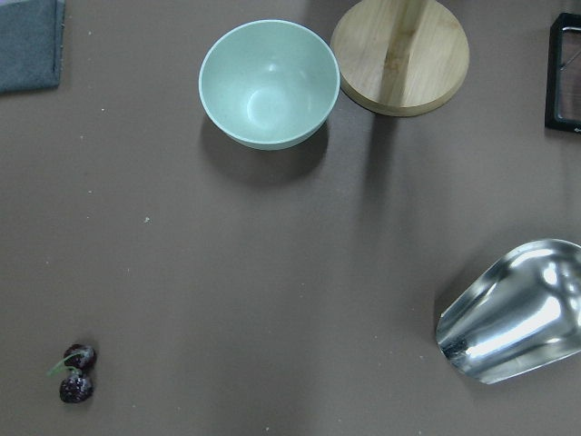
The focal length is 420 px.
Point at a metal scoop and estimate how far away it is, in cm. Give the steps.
Location: (513, 324)
Opposite edges: (496, 260), (535, 368)
Size in the image = √((535 − 496)² + (368 − 260)²) = 115 px
Actual size ≈ 9.4 cm
Distance = focal length × actual size / size in the image = 420 × 9.4 / 115 = 34.3 cm
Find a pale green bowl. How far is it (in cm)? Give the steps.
Location: (269, 82)
Opposite edges: (222, 129), (317, 35)
Size in the image = √((317 − 222)² + (129 − 35)²) = 134 px
Actual size ≈ 13.1 cm
Distance = focal length × actual size / size in the image = 420 × 13.1 / 134 = 41.1 cm
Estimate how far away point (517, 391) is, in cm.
37.2
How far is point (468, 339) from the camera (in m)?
0.370
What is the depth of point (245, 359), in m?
0.388
